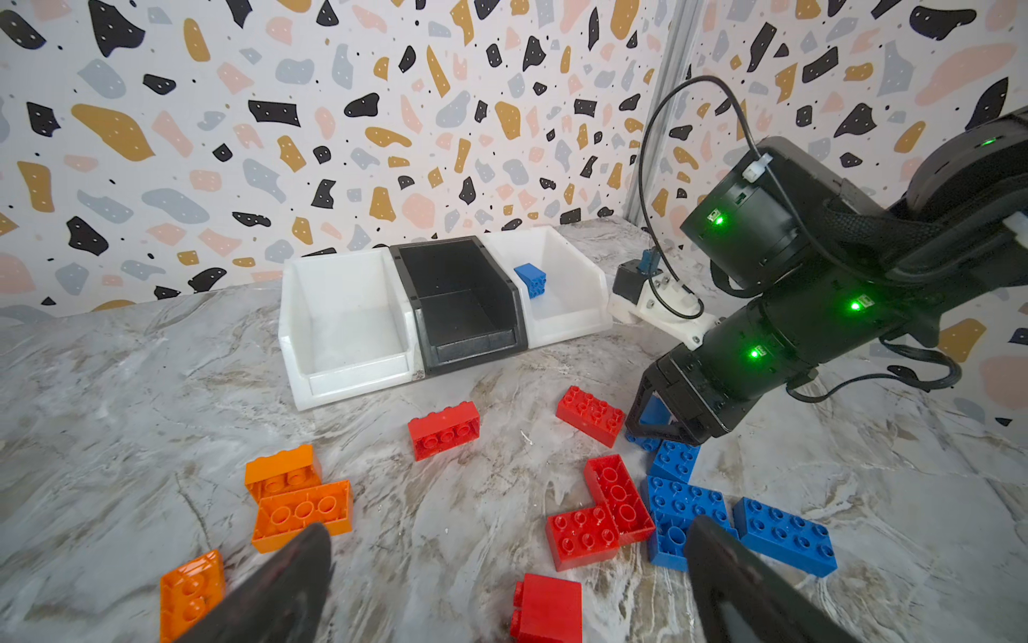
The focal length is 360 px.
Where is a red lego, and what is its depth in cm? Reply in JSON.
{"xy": [547, 599], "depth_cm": 23.3}
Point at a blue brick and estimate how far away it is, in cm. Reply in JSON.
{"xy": [783, 537], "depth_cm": 28.8}
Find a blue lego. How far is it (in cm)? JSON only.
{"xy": [680, 499], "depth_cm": 30.6}
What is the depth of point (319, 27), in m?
0.432
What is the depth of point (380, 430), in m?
0.355
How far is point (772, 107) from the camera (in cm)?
58.5
